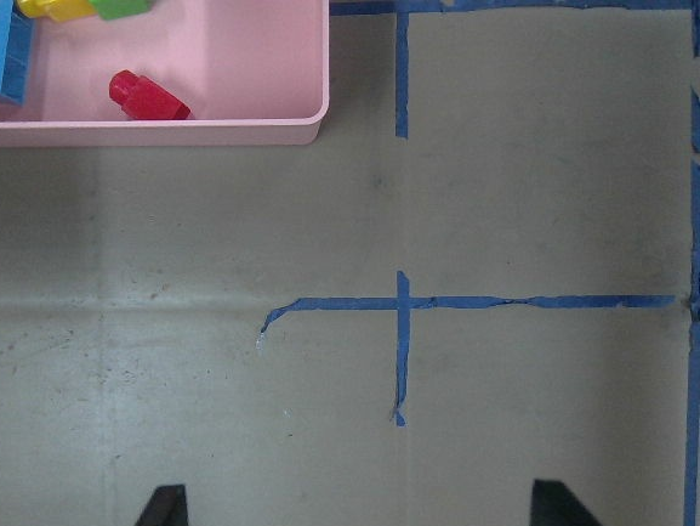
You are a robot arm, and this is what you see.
delta to the red block (gripper frame) = Left 14.6 cm, up 17.5 cm and forward 29.1 cm.
